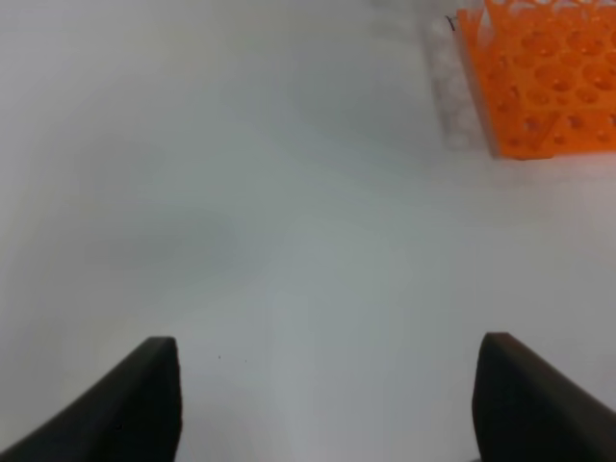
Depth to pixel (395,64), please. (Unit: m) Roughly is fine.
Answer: It's 0.51 meters away.
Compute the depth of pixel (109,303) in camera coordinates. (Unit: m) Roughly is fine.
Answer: About 0.38 meters from the camera.
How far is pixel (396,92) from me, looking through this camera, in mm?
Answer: Pixel (396,92) sits about 489 millimeters away.
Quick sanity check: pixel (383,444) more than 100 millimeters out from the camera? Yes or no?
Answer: yes
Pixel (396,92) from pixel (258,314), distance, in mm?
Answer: 228 millimeters
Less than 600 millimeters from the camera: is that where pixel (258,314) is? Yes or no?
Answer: yes
